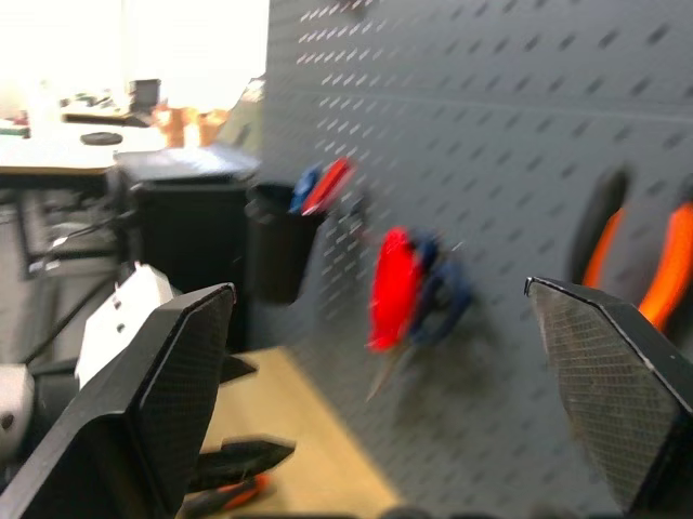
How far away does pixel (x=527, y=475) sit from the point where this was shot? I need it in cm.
approx. 28.9 cm
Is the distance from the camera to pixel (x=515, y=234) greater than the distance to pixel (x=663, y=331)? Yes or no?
yes
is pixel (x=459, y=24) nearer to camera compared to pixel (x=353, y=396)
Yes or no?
yes
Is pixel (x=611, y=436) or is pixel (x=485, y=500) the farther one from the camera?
pixel (x=485, y=500)
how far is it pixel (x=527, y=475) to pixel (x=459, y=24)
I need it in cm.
approx. 32.4 cm
